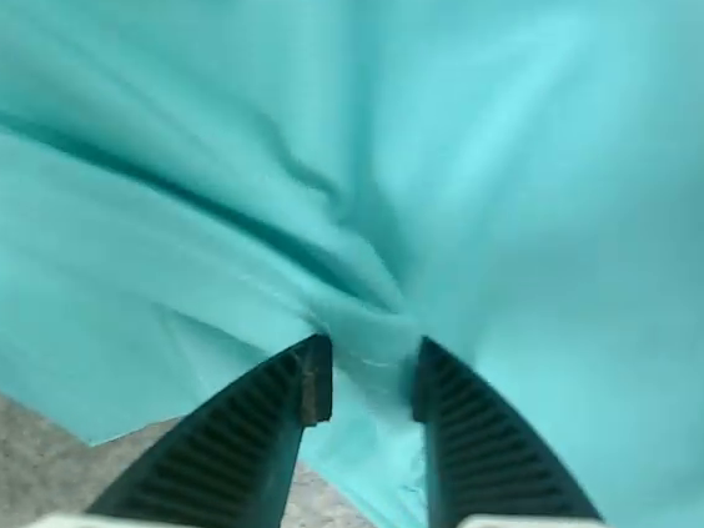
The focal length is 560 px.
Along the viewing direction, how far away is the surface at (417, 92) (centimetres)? 11.4 cm
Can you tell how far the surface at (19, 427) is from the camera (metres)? 0.186 m
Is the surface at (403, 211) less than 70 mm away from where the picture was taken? No
